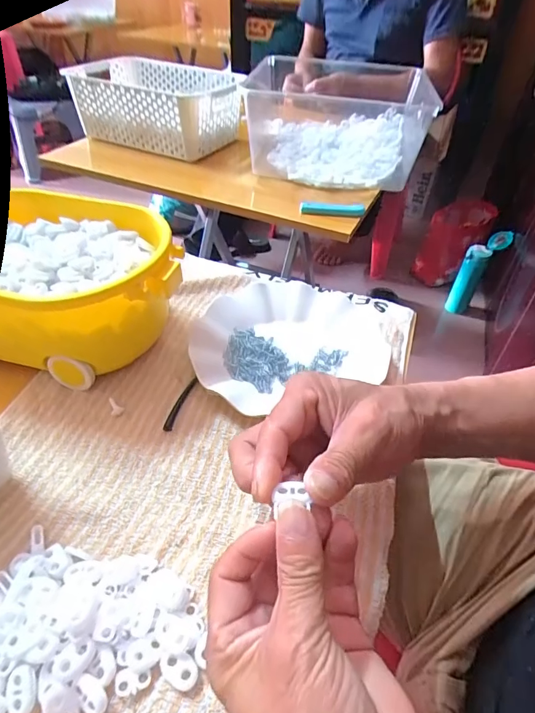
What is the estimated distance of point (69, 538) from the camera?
28.6 cm

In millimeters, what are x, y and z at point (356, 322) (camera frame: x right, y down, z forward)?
(93, -36, 449)

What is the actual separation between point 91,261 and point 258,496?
26.1 centimetres

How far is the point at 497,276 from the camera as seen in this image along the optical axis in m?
1.280

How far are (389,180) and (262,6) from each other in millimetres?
1119

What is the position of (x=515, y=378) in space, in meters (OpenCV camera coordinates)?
(0.181, 0.016, 0.312)

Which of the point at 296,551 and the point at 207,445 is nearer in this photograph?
the point at 296,551

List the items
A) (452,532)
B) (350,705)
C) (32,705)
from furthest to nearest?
(452,532)
(32,705)
(350,705)

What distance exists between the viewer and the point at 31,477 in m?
0.317

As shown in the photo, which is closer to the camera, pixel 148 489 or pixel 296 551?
pixel 296 551

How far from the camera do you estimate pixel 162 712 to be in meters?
0.225

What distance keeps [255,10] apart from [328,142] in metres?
1.008

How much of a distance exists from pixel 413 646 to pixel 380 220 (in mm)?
1172

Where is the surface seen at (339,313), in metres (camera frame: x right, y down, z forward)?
(0.077, -0.046, 0.456)

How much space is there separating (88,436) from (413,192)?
182.4 cm

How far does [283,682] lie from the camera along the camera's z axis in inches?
6.69

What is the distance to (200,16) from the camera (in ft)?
6.967

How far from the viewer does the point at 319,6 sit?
1218 millimetres

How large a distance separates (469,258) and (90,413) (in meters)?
1.175

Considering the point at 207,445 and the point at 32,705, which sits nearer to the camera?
the point at 32,705

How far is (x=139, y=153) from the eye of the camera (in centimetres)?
82.2

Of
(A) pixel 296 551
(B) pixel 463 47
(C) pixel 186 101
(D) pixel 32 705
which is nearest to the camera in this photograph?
(A) pixel 296 551

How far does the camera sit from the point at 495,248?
47.40 inches
